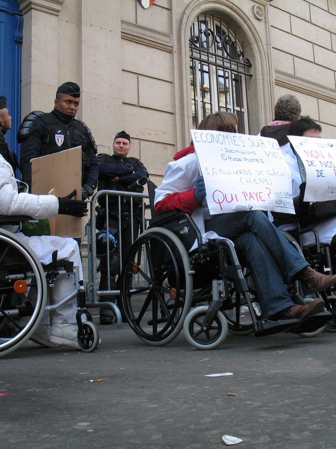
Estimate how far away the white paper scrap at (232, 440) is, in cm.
163.5
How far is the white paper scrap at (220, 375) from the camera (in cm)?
267.2
